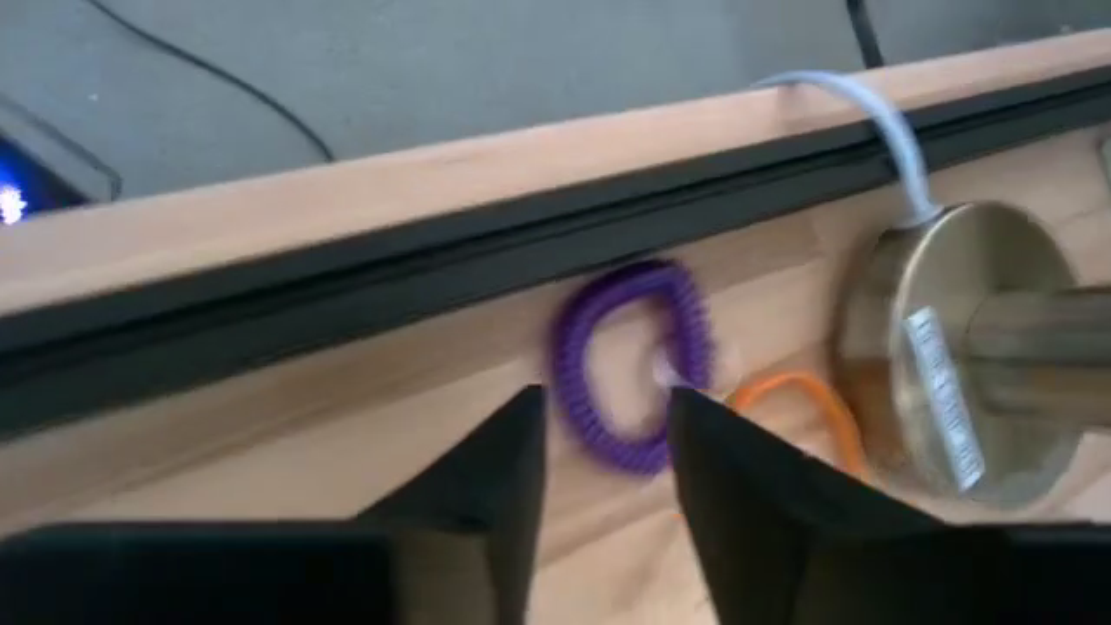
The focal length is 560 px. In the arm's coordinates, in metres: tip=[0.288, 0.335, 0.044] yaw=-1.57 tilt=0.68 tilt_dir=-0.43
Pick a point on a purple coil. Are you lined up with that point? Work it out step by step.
Purple coil: at (657, 280)
Going straight down, the gripper lands at: (556, 427)
Offset right in the picture ≈ 0.026 m
Offset up in the picture ≈ 0.039 m
Picture right, in the arm's axes = (cos(yaw), sin(yaw)) = (cos(-1.57), sin(-1.57)) = (0.001, -1.000)
Picture up, in the arm's axes = (-sin(yaw), cos(yaw)) = (1.000, 0.001)
Move = offset right × picture right + offset up × picture up = 0.026 × (0.001, -1.000) + 0.039 × (1.000, 0.001) = (0.039, -0.026) m
Target = tip + move = (0.288, 0.335) + (0.039, -0.026) = (0.327, 0.309) m
Distance to move = √(0.039² + (-0.026)²) = 0.047 m
Lined up (within 0.02 m)? 0.047 ≥ 0.02, so no
